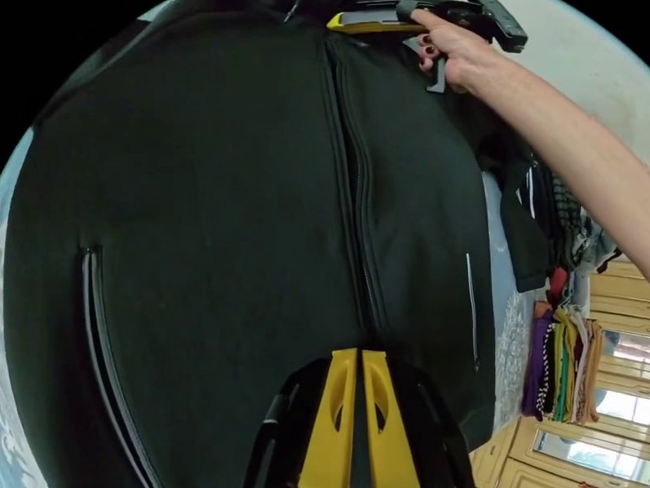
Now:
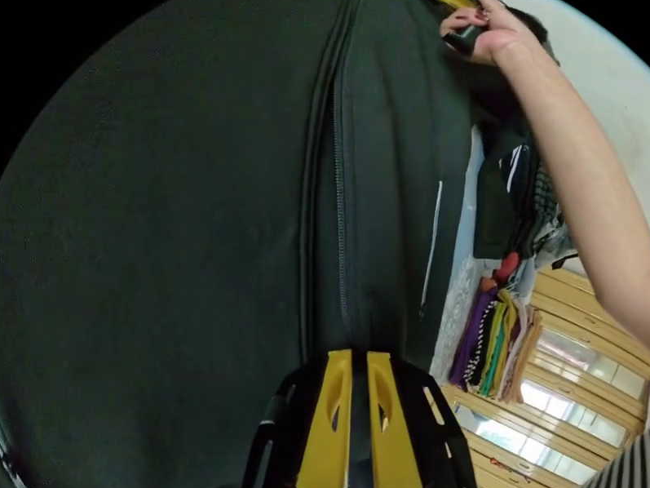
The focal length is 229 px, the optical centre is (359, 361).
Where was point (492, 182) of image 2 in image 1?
[515, 216]
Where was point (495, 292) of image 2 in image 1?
[551, 314]
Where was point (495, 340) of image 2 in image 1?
[560, 363]
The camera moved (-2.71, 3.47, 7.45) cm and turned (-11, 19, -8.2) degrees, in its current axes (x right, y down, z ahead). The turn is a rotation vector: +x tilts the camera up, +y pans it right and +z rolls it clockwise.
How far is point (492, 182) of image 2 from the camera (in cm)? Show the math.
In image 1: (515, 216)
Lens distortion: too large to triangulate
Depth ≈ 41.8 cm
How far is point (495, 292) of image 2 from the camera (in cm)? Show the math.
In image 1: (551, 314)
Lens distortion: too large to triangulate
Depth ≈ 81.2 cm
